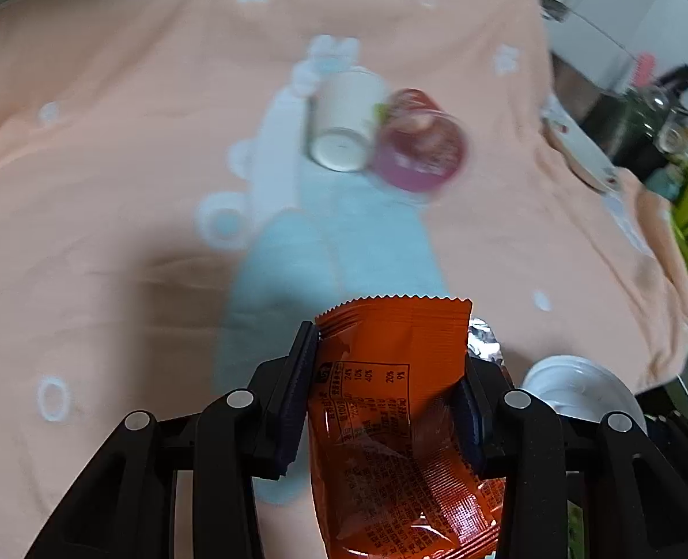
What's the range from the camera to the spot at x=111, y=419? Measure in centimetres. A rough figure will do. -> About 16 cm from the camera.
Out of the orange wrapper at pixel x=405, y=452 and the spot at x=103, y=150, which one is the farther away? -> the spot at x=103, y=150
I'm trying to figure out if the spot at x=358, y=36 or the spot at x=222, y=258 is closer to the camera. Which? -> The spot at x=222, y=258, I think.
Work out how far the orange wrapper at pixel x=405, y=452 is from the spot at x=269, y=56. Measure in centimetres. A rough figure will do. -> Roughly 36 cm.
